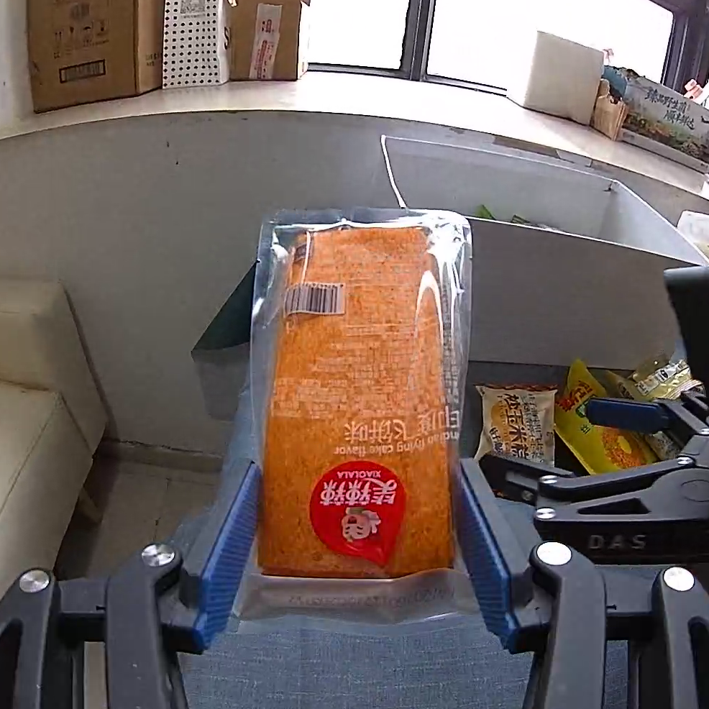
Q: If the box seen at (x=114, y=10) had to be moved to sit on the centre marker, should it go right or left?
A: right
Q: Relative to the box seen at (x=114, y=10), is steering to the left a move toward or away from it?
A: toward
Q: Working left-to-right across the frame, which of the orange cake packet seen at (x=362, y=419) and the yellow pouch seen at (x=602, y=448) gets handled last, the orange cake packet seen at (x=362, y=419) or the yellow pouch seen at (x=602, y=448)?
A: the yellow pouch
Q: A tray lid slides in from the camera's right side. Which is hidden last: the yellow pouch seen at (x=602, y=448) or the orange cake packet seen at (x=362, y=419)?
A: the orange cake packet
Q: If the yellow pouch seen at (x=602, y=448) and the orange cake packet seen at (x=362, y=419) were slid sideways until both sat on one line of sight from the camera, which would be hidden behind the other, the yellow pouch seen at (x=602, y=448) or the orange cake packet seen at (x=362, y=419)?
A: the yellow pouch
